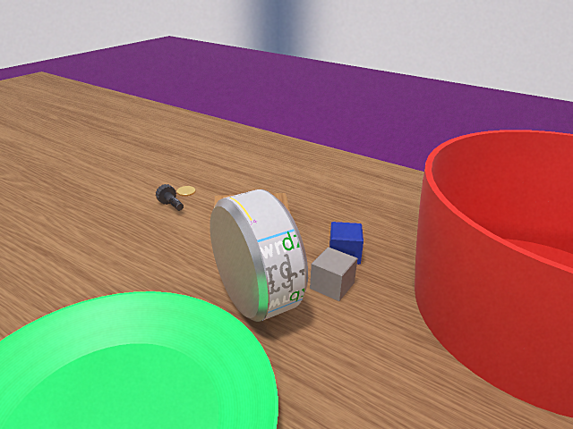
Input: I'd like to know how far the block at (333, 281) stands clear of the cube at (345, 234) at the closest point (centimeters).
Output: about 1.2 centimetres
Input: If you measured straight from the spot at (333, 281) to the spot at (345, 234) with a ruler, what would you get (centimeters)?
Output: about 5.0 centimetres
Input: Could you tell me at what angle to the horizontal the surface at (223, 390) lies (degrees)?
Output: about 24 deg
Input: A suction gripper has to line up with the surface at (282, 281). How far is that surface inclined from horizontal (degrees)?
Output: about 78 deg
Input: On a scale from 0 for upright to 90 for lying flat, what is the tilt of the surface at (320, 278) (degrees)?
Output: about 0 deg
